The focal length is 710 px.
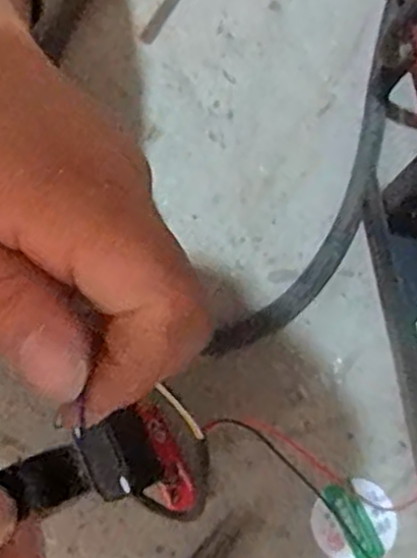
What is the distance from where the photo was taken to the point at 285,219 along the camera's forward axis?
0.500m

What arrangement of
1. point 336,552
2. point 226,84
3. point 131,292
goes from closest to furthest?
point 131,292
point 336,552
point 226,84

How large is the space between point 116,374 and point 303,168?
35.4 centimetres

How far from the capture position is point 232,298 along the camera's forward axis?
0.484m

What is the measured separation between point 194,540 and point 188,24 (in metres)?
0.355

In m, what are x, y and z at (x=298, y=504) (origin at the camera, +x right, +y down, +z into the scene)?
(0.057, 0.145, 0.459)

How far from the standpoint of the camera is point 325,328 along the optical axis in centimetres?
48.7

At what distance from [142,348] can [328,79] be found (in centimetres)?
39.4

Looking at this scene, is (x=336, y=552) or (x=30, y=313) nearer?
(x=30, y=313)

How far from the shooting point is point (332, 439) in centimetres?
47.7

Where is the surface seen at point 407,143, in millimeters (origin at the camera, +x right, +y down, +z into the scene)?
(140, -96, 524)

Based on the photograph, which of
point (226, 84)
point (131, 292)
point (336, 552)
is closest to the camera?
point (131, 292)

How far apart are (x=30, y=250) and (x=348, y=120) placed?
385 mm

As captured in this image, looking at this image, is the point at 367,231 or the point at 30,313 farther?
the point at 367,231

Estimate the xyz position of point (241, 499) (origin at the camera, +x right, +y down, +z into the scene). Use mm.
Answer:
(21, 143, 460)

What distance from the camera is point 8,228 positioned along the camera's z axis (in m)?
0.181

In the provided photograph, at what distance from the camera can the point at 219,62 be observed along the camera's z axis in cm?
51.7

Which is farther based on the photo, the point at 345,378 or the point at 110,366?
the point at 345,378

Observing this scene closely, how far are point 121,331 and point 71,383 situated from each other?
0.066 feet

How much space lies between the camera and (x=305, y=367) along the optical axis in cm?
48.3

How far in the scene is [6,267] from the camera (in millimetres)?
185

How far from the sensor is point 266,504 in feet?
1.510

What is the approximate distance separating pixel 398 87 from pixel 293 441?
0.255 metres
